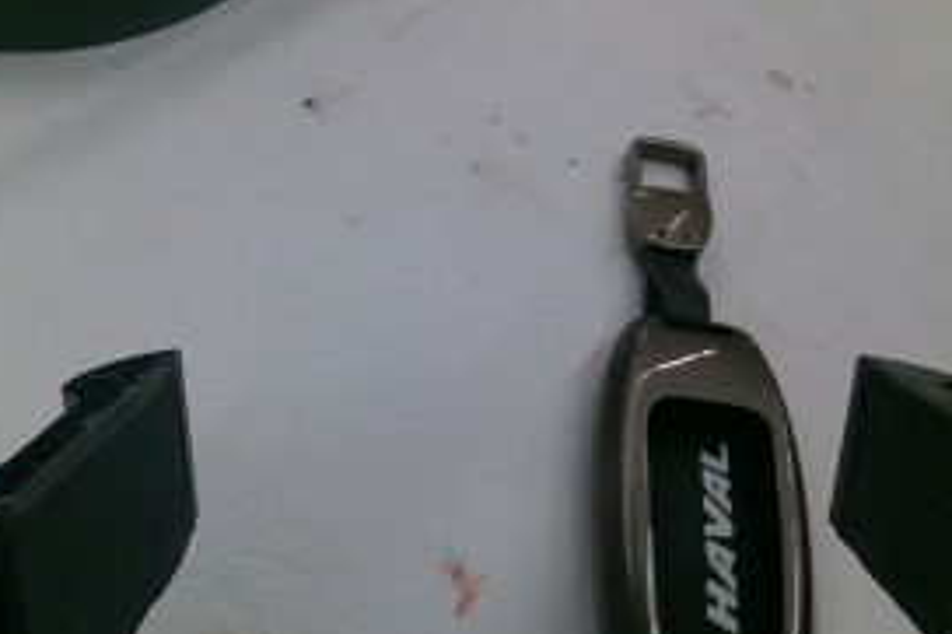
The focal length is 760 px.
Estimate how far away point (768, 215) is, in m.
0.209
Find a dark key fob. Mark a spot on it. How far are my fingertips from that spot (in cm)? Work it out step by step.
Where the fingertips would meet: pixel (502, 401), depth ≈ 11.4 cm
Dark key fob: pixel (701, 544), depth ≈ 14.5 cm
Forward = object depth − fingertip depth = 14.5 − 11.4 = 3.1 cm
Right of the fingertips ≈ 4.1 cm
Down from the fingertips ≈ 3.0 cm
Distance = √(forward² + right² + down²) = √(3.1² + 4.1² + 3.0²) = 6.0 cm
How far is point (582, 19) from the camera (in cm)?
24.8
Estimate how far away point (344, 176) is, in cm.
20.3
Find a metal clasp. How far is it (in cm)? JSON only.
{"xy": [666, 208], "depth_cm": 19.5}
